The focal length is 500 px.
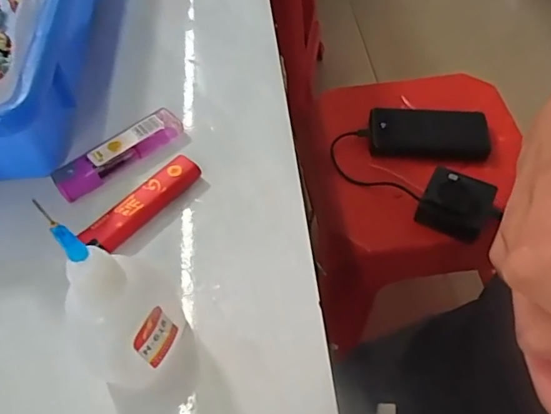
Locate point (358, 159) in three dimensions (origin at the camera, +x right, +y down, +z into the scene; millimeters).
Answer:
(112, -64, 674)

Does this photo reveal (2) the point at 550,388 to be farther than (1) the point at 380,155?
No

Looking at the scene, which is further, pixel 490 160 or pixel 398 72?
pixel 398 72

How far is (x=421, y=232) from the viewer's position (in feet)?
2.018

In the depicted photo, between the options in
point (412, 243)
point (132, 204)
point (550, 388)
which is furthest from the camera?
point (412, 243)

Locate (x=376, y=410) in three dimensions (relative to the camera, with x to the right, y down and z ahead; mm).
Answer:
(76, 153, 376)

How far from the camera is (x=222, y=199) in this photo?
0.281 metres

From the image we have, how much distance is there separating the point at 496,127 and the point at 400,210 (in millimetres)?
203

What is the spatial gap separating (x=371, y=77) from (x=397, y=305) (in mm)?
1498

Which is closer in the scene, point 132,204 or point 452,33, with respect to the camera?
point 132,204

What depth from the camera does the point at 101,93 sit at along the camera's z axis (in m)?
0.330

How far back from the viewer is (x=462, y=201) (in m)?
0.575

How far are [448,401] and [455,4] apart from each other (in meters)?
2.030

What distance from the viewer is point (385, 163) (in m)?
0.667

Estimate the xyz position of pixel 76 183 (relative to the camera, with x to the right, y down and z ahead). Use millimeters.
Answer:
(-110, -13, 276)

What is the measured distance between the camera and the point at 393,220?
63.1cm

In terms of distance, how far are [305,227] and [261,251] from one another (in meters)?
0.028

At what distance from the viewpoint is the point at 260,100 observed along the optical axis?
12.98 inches

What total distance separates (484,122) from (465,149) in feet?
0.163

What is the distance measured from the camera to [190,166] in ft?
0.912

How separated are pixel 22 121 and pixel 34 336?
0.103 m

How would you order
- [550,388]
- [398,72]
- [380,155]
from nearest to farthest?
[550,388]
[380,155]
[398,72]

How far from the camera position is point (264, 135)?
0.313m
